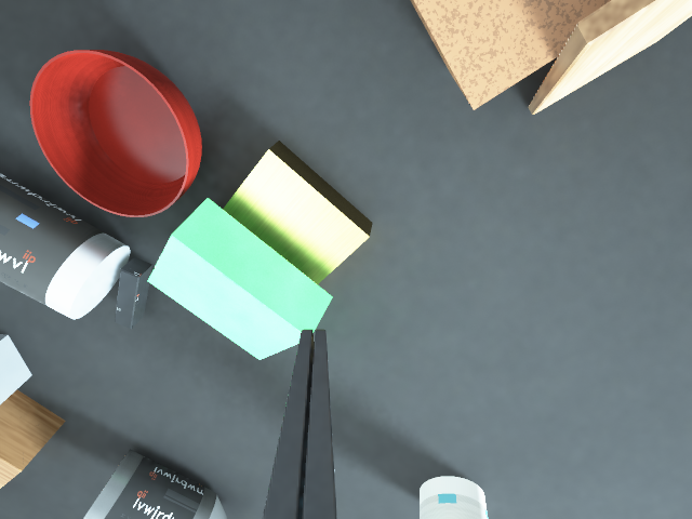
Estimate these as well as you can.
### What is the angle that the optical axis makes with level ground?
58°.

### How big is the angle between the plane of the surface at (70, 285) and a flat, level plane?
28°.

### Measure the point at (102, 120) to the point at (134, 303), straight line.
12 cm.

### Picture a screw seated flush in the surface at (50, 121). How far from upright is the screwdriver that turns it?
84°.

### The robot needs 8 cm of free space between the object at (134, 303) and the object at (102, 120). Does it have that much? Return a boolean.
False

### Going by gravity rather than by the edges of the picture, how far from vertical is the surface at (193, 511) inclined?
7°.

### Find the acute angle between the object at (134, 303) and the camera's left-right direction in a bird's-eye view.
67°.

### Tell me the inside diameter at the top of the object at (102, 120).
8 cm.

